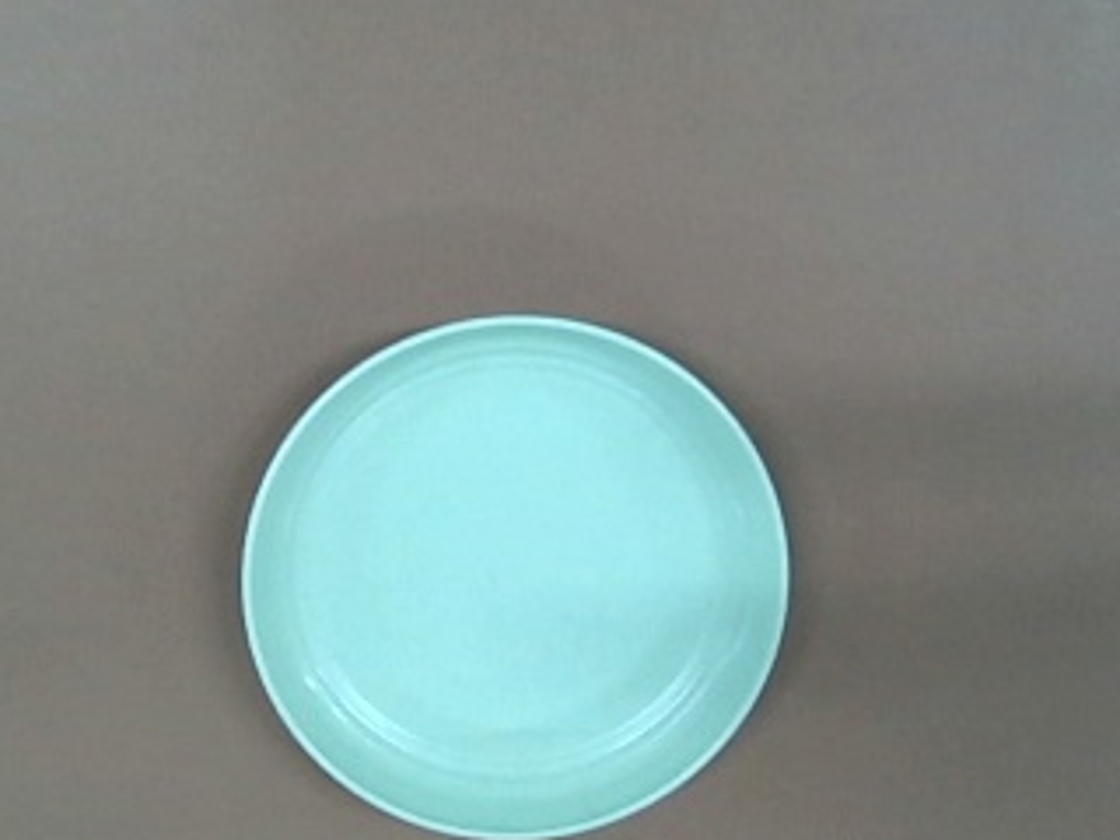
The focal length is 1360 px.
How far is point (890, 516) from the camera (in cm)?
51.6
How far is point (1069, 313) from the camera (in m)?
0.50
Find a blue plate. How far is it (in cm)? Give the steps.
Location: (519, 540)
Edge pixels: (243, 579), (785, 579)
Span in the image = 785 - 243 = 542 px
Real span ≈ 19.8 cm
Depth = focal length * real span / span in the image = 1360 * 19.8 / 542 = 49.7 cm
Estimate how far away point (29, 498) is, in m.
0.50
